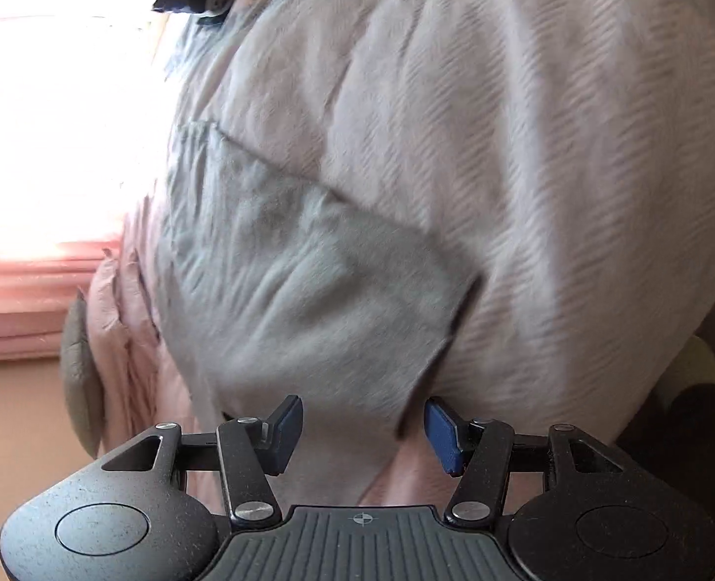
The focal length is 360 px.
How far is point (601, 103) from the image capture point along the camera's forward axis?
0.286 ft

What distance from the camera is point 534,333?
117 millimetres

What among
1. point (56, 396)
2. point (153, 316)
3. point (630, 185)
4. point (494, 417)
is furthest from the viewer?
point (56, 396)

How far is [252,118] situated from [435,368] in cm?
28.2

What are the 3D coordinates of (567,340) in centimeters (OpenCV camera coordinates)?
(7.2, 1.6, 10.8)

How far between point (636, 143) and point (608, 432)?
0.332 feet

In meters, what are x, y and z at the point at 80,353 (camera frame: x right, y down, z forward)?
(-0.771, 0.164, 0.781)

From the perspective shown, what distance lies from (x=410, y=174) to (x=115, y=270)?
1.101 meters

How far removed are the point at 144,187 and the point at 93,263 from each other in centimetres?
91.7

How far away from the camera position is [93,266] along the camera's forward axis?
4.831 feet

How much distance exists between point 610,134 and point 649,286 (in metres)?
0.050

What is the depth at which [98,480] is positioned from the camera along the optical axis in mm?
51

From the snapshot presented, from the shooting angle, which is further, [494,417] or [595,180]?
[494,417]

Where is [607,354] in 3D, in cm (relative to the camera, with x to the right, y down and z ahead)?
(8.4, 2.1, 9.9)

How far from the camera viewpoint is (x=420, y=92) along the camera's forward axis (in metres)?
0.156

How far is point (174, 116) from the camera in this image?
639mm

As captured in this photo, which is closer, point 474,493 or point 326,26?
point 474,493

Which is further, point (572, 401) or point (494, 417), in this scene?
point (494, 417)

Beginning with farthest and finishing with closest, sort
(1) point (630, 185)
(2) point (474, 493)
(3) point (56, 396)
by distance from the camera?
(3) point (56, 396) → (1) point (630, 185) → (2) point (474, 493)

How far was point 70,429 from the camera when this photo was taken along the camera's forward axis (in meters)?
1.333

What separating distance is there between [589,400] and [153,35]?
107.58 inches

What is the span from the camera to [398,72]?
6.73 inches

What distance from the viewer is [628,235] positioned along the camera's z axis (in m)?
0.088
